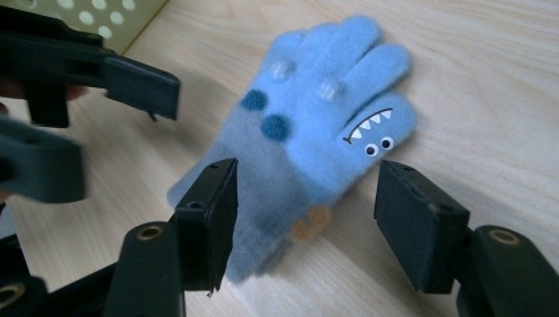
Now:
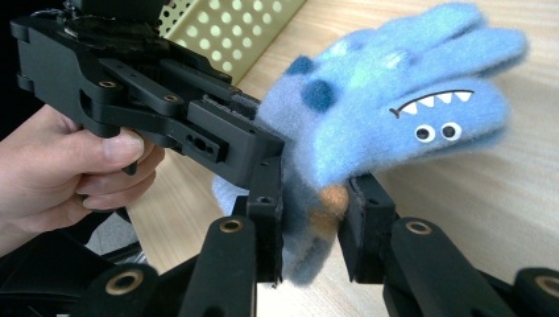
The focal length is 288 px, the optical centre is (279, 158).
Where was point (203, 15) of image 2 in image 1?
out of view
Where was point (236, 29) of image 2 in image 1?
out of view
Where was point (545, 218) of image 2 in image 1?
hidden
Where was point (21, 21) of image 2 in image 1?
moved
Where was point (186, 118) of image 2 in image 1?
moved
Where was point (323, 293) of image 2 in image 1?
hidden
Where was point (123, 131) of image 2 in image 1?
out of view
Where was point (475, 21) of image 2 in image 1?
moved
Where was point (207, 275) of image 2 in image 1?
on the gripper
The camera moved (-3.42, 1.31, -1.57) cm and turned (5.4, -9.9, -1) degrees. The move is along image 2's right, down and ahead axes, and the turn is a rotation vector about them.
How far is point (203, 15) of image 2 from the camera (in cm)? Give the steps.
Same point in image 1: out of view, so can't triangulate
Depth by eye ~ 23.9 cm
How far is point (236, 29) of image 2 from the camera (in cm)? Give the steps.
Same point in image 1: out of view, so can't triangulate
Depth by eye ~ 26.4 cm
